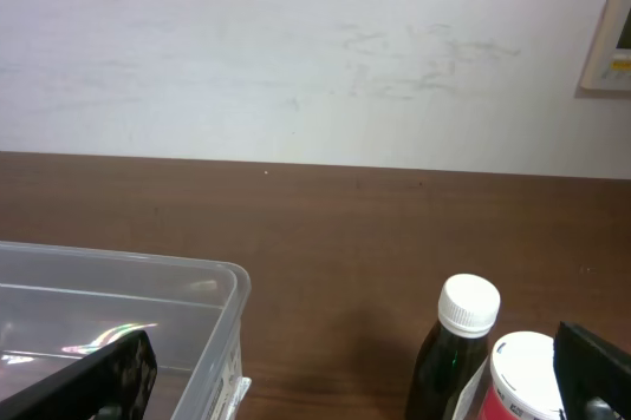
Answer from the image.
How about the white cap @ (468, 301), does it exceed 0.01 meters across? True or false?
true
I want to know how far the small bottle @ (450, 363) is from the camera. I need it in meters.
0.208 meters, roughly.
What's the depth of the white cap @ (468, 301) in this frame (meters)?
About 0.194 meters.
